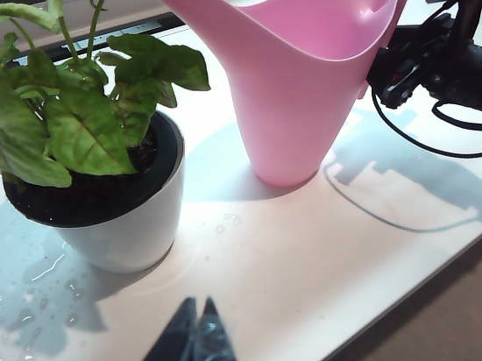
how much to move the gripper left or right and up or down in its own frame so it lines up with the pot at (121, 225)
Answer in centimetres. Left by 7.9 centimetres / down by 10.9 centimetres
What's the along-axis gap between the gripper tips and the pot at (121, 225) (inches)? 6.6 inches
